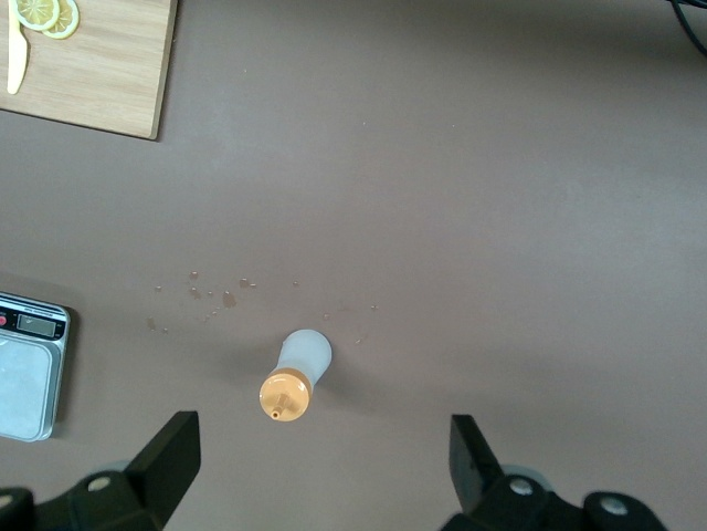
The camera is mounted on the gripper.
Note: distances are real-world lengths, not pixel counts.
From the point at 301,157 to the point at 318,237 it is 11.1 cm.
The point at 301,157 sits 58.3 cm from the camera.
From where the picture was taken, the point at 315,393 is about 61.5 cm away.
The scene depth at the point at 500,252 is 58.3 cm.
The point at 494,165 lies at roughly 57.2 cm from the camera.
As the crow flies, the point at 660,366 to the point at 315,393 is 48.4 cm.
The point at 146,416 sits 63.2 cm from the camera.
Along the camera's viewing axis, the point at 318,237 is 59.3 cm out.
